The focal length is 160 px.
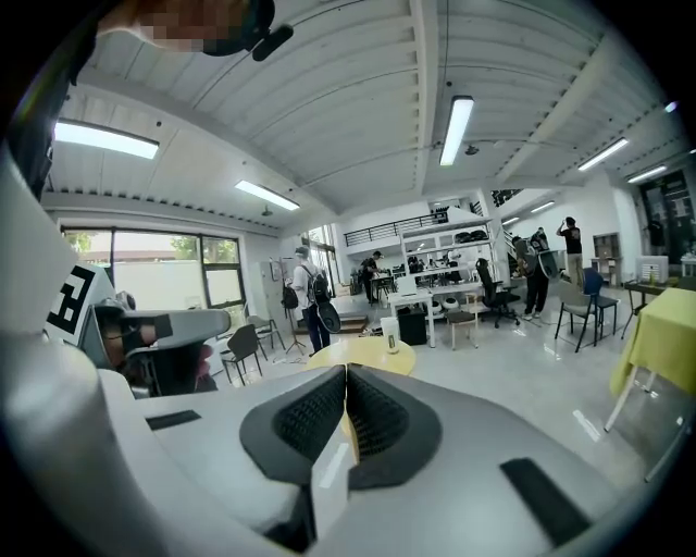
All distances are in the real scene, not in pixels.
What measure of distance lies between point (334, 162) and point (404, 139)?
1046mm

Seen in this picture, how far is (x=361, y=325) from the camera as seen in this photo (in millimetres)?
3455

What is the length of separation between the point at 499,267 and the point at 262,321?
4921 millimetres

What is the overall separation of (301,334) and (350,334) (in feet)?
4.33

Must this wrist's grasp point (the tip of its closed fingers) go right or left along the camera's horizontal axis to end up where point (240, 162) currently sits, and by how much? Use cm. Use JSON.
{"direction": "left", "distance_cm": 141.0}

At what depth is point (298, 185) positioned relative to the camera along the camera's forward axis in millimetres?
2292

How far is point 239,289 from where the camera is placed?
3320 mm

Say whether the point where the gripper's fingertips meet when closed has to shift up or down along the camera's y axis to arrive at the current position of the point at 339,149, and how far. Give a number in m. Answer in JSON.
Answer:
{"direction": "up", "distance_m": 1.822}

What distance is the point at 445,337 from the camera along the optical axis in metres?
2.30

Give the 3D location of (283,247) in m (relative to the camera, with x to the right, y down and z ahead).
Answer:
(-1.899, -0.940, 4.444)

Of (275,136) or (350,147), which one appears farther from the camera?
(350,147)

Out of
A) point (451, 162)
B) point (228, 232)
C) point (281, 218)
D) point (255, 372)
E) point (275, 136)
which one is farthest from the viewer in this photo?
point (281, 218)

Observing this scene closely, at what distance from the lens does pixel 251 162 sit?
1526 millimetres

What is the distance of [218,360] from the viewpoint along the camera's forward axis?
2.06 m

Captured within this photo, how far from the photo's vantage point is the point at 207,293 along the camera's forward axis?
2.59 m

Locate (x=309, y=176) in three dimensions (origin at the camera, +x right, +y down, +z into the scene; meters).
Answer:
(-0.654, -1.680, 2.358)

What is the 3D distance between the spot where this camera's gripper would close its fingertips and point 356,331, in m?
3.37

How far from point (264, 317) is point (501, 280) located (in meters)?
5.06

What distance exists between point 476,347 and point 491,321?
1.05 meters

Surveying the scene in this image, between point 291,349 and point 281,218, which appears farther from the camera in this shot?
point 281,218

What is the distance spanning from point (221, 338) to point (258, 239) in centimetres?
239.0

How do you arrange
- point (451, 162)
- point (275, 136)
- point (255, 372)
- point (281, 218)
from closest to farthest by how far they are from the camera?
1. point (275, 136)
2. point (451, 162)
3. point (255, 372)
4. point (281, 218)

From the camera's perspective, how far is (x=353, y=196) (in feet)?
10.81

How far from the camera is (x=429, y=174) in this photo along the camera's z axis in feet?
8.78

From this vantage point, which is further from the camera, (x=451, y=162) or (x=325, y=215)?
(x=325, y=215)

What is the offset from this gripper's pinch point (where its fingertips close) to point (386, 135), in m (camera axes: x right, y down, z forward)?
(0.483, -1.927, 1.575)

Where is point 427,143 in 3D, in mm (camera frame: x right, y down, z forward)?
(1005, -1768, 1622)
